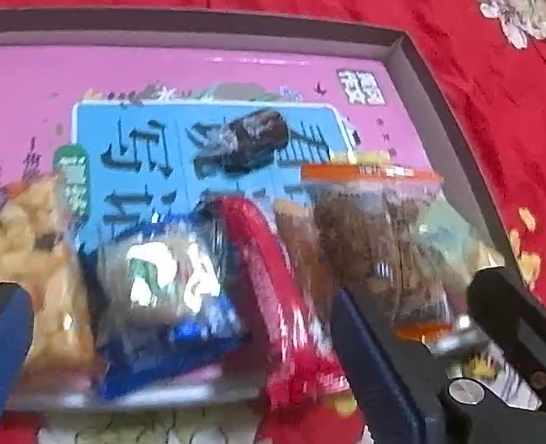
distance camera the spot at (73, 414)
(Unit: cm)
roughly 18.7 centimeters
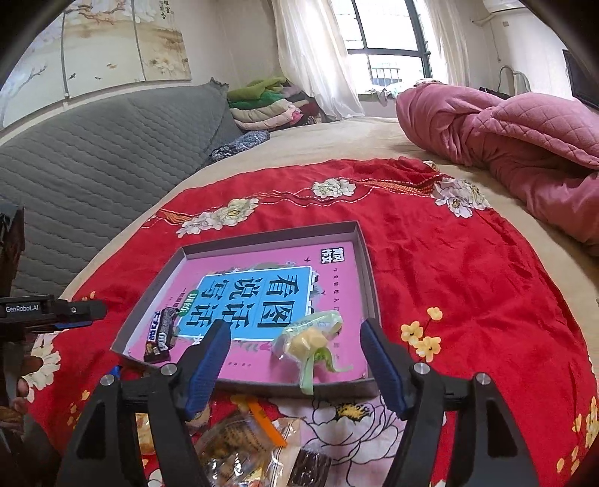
distance camera the spot at (378, 267)
(Unit: cm)
roughly 26.6 centimeters
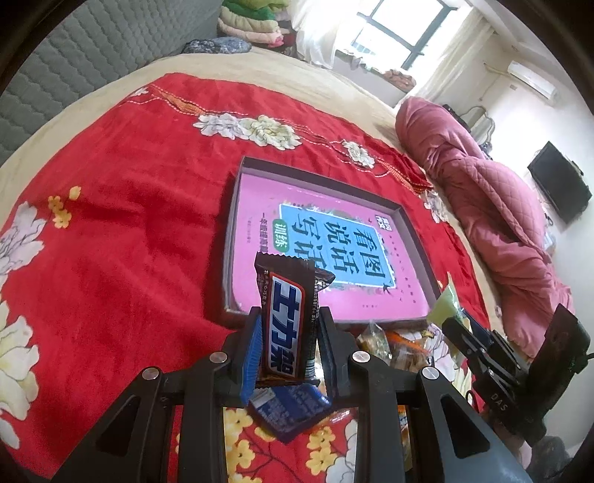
distance camera the spot at (313, 403)
(Unit: cm)
roughly 13.2 centimeters
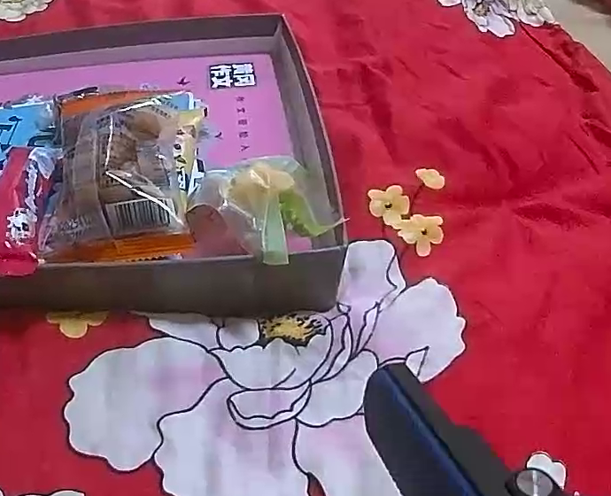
distance camera the spot at (383, 358)
(Unit: cm)
roughly 21.6 centimeters
